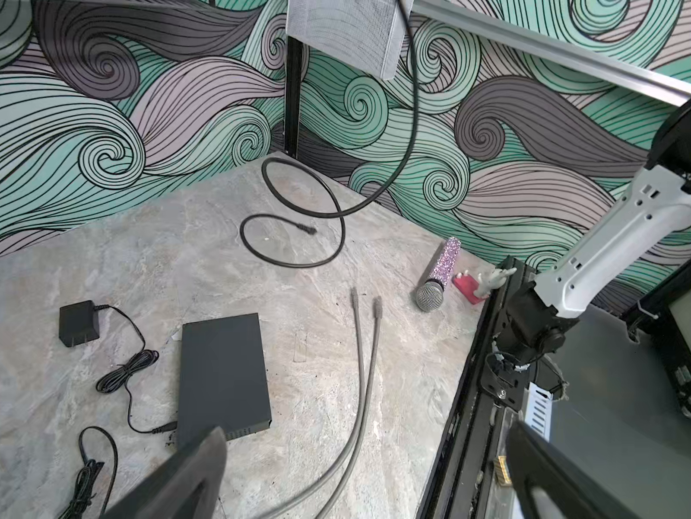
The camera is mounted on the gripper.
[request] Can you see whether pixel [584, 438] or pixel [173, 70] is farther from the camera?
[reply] pixel [173, 70]
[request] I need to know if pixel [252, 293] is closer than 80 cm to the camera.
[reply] yes
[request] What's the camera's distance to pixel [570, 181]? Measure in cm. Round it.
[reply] approx. 60 cm
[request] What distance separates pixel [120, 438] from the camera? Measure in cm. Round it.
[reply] approx. 35 cm
